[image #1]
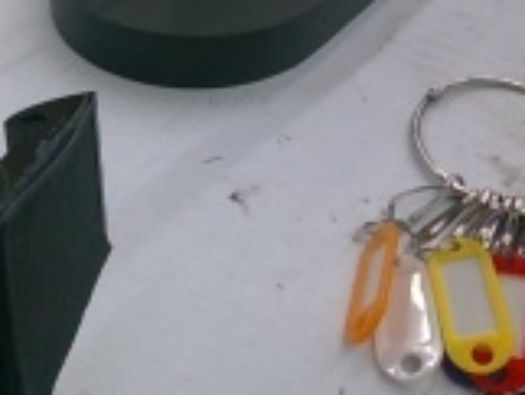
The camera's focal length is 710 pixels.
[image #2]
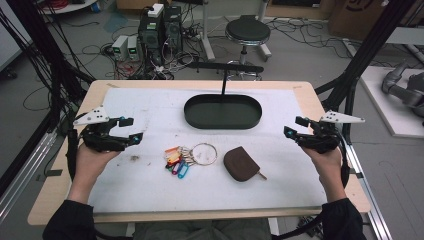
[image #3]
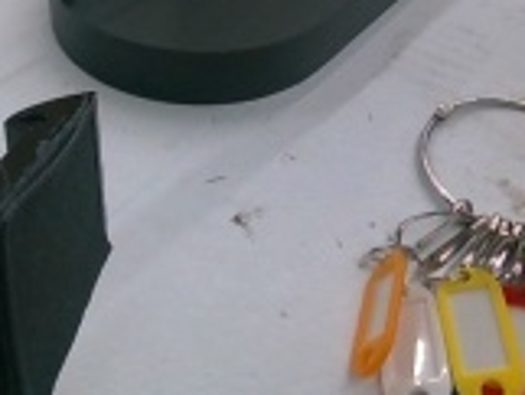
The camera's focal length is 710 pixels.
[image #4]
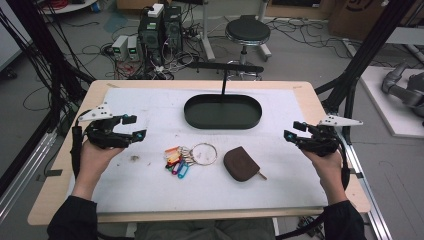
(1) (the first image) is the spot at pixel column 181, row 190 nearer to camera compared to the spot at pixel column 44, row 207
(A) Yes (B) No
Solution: (B)
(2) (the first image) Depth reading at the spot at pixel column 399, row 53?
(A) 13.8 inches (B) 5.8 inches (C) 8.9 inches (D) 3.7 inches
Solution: (A)
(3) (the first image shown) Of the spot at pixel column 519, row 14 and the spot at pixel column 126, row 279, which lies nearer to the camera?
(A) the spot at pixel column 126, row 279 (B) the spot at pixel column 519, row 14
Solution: (A)
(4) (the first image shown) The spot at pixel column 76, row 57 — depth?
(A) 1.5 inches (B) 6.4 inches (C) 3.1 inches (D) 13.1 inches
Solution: (D)
